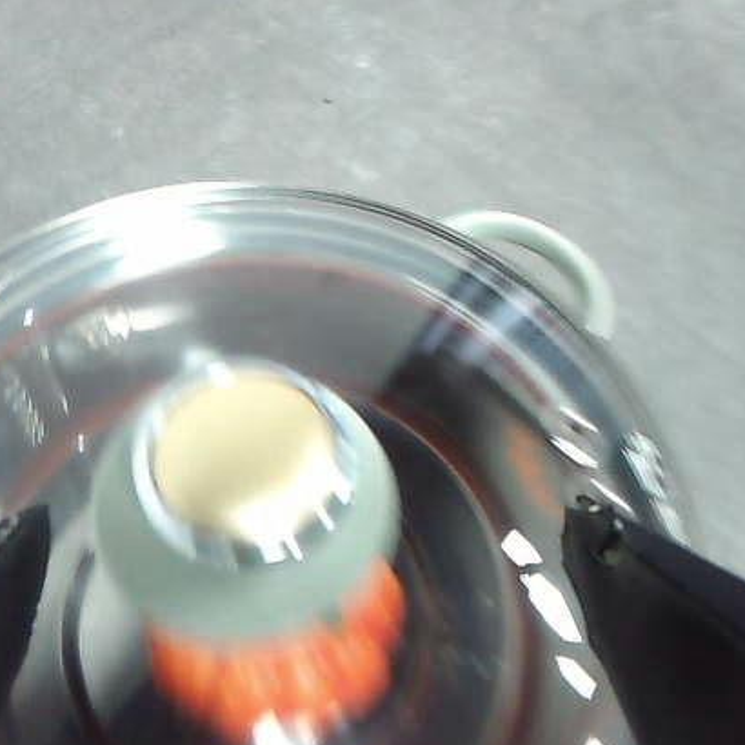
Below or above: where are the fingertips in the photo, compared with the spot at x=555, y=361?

Below.

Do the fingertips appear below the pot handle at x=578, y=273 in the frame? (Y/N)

Y.

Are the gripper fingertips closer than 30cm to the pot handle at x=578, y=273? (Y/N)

Y.

